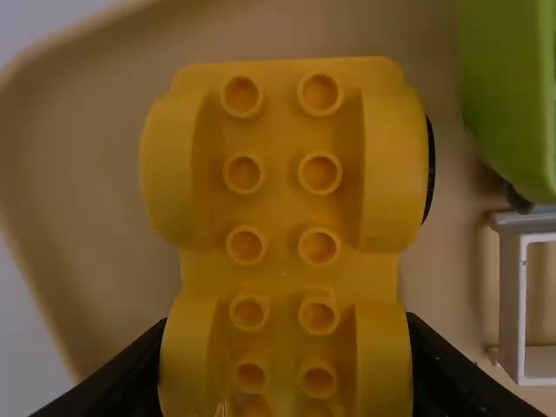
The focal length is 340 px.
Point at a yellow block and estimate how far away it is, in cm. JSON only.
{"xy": [284, 168], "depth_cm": 7.2}
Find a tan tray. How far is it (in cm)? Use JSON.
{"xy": [78, 95], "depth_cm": 9.7}
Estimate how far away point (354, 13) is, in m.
0.084
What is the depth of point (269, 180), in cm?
7.2
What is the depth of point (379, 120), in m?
0.064
